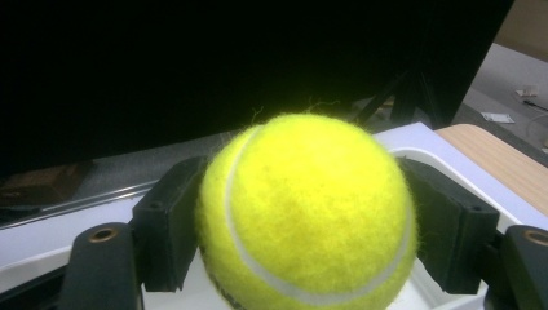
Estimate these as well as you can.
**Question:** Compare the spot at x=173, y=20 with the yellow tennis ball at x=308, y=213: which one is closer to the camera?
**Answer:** The yellow tennis ball at x=308, y=213

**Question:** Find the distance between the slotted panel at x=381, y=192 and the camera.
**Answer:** Slotted panel not found

